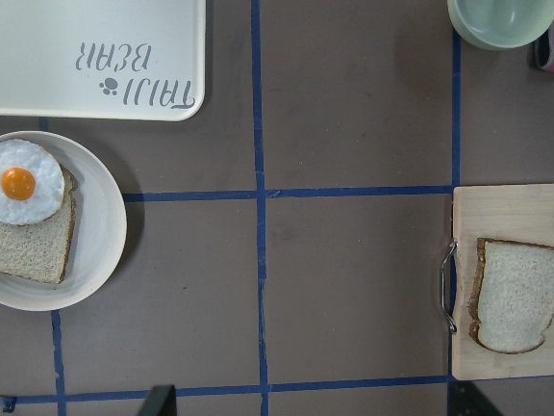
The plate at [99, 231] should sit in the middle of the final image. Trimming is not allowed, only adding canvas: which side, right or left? Left.
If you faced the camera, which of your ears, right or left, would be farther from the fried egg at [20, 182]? Left.
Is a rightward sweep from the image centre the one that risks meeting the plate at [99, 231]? No.
